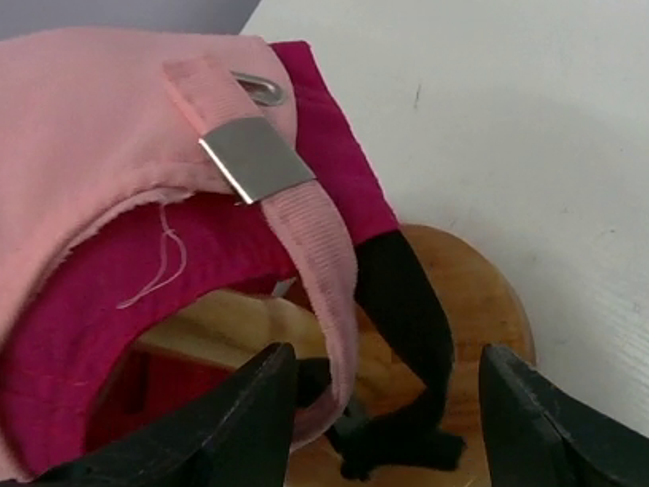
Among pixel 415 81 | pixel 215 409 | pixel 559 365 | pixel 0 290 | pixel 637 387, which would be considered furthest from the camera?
pixel 415 81

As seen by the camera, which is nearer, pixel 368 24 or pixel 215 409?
pixel 215 409

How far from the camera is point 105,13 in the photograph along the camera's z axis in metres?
0.489

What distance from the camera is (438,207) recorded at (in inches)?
13.62

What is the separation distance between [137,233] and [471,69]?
28.4 cm

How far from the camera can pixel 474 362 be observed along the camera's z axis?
28.1cm

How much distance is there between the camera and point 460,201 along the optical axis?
1.112 ft

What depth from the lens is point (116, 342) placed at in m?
0.125

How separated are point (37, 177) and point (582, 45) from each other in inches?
11.48

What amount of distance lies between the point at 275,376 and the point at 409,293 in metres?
0.043

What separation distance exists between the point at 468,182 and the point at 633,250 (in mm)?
98

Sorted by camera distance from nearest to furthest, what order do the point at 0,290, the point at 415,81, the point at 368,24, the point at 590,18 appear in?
the point at 0,290
the point at 590,18
the point at 415,81
the point at 368,24

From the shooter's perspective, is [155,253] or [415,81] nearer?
[155,253]

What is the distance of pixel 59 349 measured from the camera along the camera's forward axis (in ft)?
0.406

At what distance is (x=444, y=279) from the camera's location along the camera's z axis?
0.305 metres

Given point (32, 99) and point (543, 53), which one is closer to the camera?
point (32, 99)

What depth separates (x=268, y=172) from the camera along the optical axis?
12.6 centimetres

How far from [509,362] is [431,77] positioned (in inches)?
11.38

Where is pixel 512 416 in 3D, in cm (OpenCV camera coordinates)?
(3.2, 2.9, 10.2)

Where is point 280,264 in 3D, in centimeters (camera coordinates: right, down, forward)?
(-0.9, 0.5, 13.2)

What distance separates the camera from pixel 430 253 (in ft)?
1.035

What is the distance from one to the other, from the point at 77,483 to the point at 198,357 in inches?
5.99

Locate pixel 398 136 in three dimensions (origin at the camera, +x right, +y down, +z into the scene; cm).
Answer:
(4.5, -6.5, 38.1)
